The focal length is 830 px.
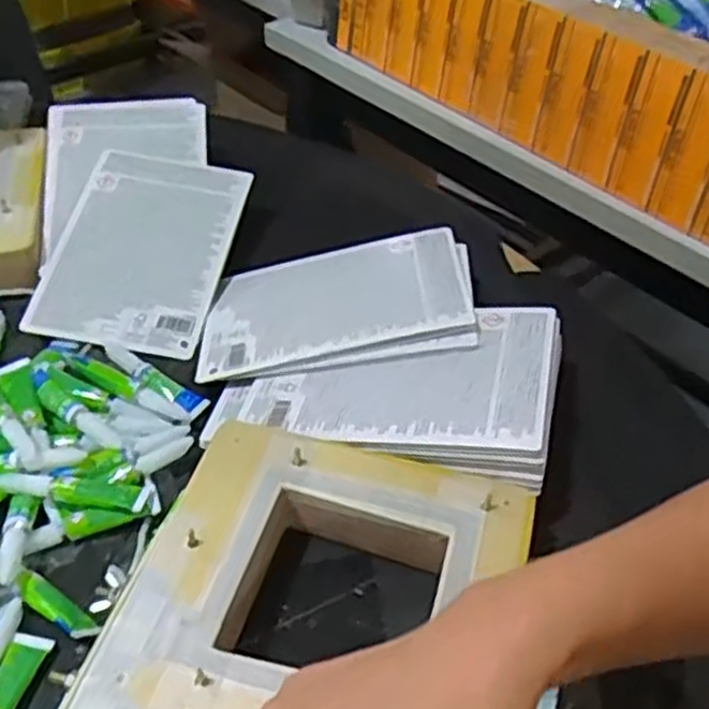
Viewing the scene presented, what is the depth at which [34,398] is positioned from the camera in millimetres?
468

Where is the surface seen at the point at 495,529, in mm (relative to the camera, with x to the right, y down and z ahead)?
(67, 83, 397)

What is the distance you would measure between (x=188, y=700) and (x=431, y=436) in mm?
171

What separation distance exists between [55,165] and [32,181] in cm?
2.2

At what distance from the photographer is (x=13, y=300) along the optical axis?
0.567m

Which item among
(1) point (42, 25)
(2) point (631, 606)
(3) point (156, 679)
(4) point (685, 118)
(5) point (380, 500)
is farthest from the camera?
(1) point (42, 25)

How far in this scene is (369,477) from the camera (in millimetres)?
414

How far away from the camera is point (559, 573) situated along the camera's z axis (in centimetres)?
28.1

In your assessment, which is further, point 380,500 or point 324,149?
point 324,149

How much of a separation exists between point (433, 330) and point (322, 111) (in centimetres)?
52.0

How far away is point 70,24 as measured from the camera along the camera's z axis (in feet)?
7.817

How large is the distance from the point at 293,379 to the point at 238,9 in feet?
2.465

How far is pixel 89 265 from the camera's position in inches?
22.17

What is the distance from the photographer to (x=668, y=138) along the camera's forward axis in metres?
0.602

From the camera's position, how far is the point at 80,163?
0.614 meters

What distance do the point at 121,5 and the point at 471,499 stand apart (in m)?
2.384

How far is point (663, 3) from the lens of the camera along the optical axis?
68.7cm

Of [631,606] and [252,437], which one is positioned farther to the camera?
[252,437]

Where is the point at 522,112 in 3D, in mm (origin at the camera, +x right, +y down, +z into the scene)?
(146, -210, 714)

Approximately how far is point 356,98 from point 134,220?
1.155 ft

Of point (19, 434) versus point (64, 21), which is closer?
point (19, 434)

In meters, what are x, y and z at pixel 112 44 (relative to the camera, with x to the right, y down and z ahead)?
(-0.725, -0.927, 2.451)

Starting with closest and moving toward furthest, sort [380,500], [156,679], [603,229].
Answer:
1. [156,679]
2. [380,500]
3. [603,229]
